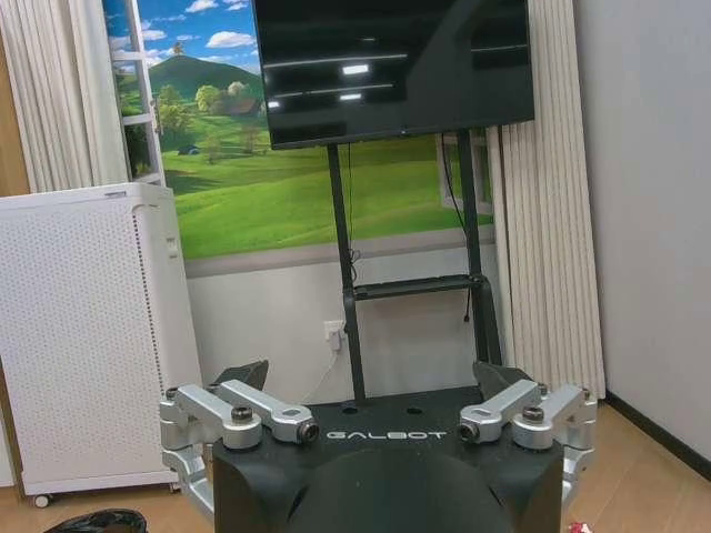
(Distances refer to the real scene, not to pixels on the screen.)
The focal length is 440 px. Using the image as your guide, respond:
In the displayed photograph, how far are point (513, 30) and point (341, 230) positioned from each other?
95.1 cm

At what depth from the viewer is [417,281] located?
1.818 meters

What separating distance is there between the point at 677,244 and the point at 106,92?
211.8cm

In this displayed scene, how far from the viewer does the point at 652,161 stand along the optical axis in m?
1.363

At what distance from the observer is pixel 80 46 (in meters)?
1.695

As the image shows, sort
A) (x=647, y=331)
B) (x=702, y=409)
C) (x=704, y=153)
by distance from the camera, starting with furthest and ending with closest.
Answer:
(x=647, y=331) > (x=702, y=409) > (x=704, y=153)

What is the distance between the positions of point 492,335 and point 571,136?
82.6cm

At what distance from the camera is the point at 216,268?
6.317 feet

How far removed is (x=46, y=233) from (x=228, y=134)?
79.9 centimetres

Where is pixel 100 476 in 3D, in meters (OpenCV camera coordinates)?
(-0.856, 0.716, 1.486)

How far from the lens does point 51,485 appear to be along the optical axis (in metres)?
1.494

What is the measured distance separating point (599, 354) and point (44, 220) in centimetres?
208.6

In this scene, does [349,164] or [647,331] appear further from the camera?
[349,164]

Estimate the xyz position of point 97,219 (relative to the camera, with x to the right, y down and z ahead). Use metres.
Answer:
(-0.803, -0.160, 1.378)

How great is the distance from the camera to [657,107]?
1.316m

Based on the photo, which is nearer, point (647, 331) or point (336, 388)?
point (647, 331)

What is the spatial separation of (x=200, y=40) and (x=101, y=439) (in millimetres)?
1591

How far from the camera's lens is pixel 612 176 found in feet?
5.154

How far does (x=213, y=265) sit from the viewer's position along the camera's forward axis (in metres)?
1.924

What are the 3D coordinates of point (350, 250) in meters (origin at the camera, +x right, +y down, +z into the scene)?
(0.004, -0.077, 1.763)

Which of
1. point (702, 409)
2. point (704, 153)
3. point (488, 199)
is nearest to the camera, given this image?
point (704, 153)

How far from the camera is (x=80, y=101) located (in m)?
1.723

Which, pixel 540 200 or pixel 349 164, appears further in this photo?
pixel 349 164
